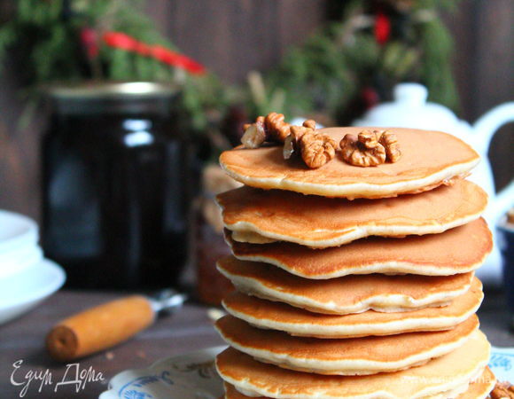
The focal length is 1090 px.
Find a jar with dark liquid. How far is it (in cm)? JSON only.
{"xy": [115, 185], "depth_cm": 74.2}
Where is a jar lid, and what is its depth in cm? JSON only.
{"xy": [112, 89], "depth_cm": 73.2}
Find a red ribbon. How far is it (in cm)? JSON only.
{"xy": [153, 51], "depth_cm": 82.4}
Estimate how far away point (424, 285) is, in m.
0.49
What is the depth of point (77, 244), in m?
0.75
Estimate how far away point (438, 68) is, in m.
0.89
